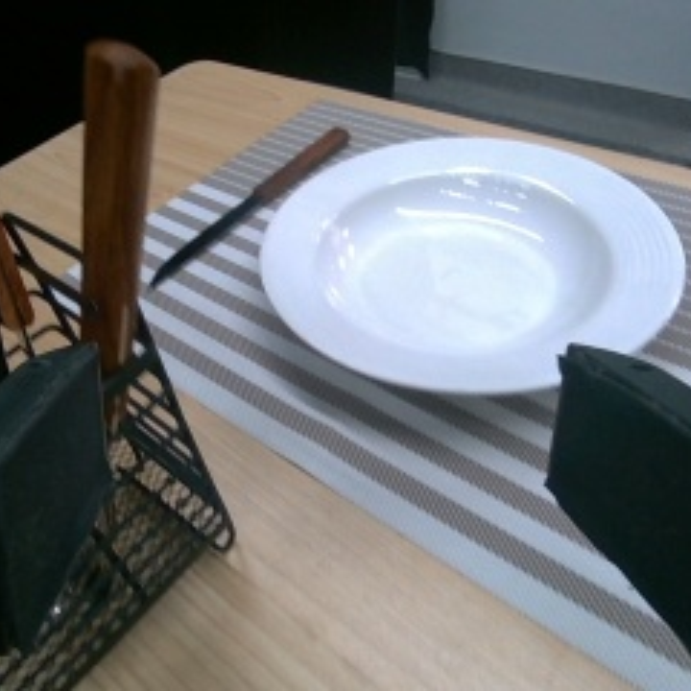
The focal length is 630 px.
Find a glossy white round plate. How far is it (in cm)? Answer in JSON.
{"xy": [464, 251], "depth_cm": 36.7}
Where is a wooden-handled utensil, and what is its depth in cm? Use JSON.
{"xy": [122, 73], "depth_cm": 12.1}
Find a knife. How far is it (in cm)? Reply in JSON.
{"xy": [329, 142], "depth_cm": 47.3}
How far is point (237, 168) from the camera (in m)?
0.488
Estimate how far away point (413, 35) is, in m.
1.917
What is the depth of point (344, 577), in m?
0.251
